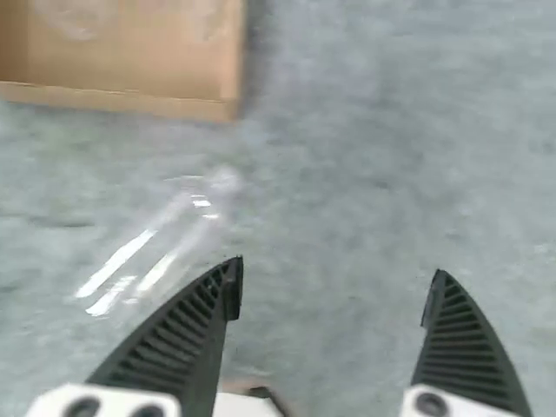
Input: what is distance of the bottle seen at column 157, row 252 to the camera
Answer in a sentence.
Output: The camera is separated from the bottle seen at column 157, row 252 by 259mm.
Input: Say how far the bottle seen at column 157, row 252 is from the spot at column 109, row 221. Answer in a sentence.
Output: The Euclidean distance from the bottle seen at column 157, row 252 to the spot at column 109, row 221 measures 37mm.
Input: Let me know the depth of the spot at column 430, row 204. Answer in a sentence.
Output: The estimated depth of the spot at column 430, row 204 from the camera is 265mm.
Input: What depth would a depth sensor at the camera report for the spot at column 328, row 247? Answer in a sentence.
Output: The spot at column 328, row 247 lies at roughly 262mm from the camera.
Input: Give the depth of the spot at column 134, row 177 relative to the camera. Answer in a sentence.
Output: The spot at column 134, row 177 lies at roughly 259mm from the camera.
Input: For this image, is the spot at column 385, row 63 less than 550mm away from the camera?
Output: Yes.
